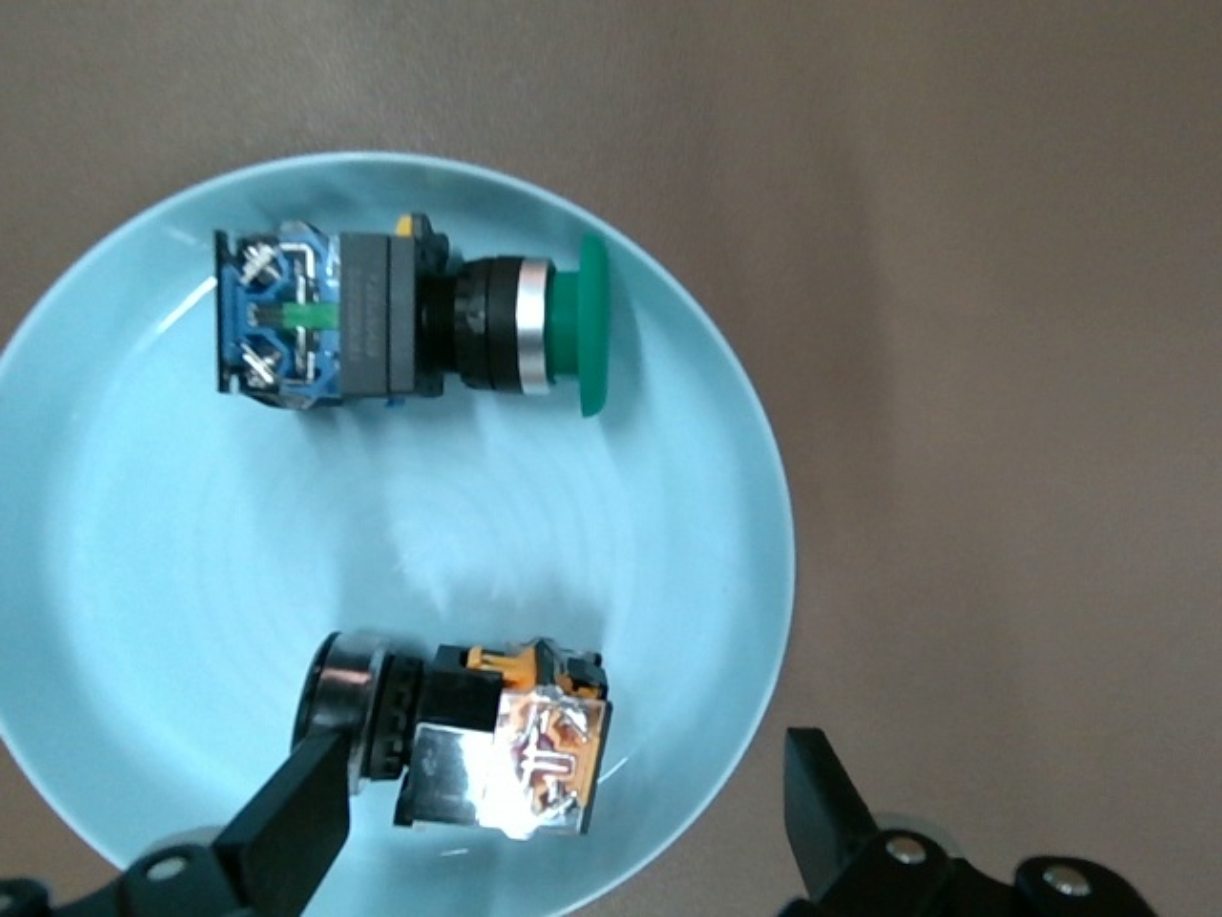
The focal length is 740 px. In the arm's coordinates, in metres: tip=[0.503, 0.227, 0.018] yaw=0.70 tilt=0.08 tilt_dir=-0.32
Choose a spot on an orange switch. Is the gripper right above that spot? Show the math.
Orange switch: at (466, 736)
Spot straight below the gripper: (570, 746)
Offset right in the image ≈ -0.022 m
Offset up in the image ≈ 0.004 m
Image right, in the arm's axes = (cos(yaw), sin(yaw)) = (cos(0.70), sin(0.70)) = (0.765, 0.644)
Image up, in the arm's axes = (-sin(yaw), cos(yaw)) = (-0.644, 0.765)
Move = offset right × image right + offset up × image up = -0.022 × (0.765, 0.644) + 0.004 × (-0.644, 0.765) = (-0.019, -0.011) m
Goal = tip + move = (0.503, 0.227) + (-0.019, -0.011) = (0.484, 0.216) m
Length of the move = √((-0.019)² + (-0.011)²) = 0.022 m
Lined up (within 0.02 m)? 0.022 ≥ 0.02, so no
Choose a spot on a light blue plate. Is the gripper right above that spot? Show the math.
Light blue plate: at (172, 574)
Spot straight below the gripper: (570, 746)
Offset right in the image ≈ -0.097 m
Offset up in the image ≈ 0.036 m
Image right, in the arm's axes = (cos(yaw), sin(yaw)) = (cos(0.70), sin(0.70)) = (0.765, 0.644)
Image up, in the arm's axes = (-sin(yaw), cos(yaw)) = (-0.644, 0.765)
Move = offset right × image right + offset up × image up = -0.097 × (0.765, 0.644) + 0.036 × (-0.644, 0.765) = (-0.097, -0.035) m
Goal = tip + move = (0.503, 0.227) + (-0.097, -0.035) = (0.406, 0.192) m
Length of the move = √((-0.097)² + (-0.035)²) = 0.103 m
Lined up (within 0.02 m)? 0.103 ≥ 0.02, so no
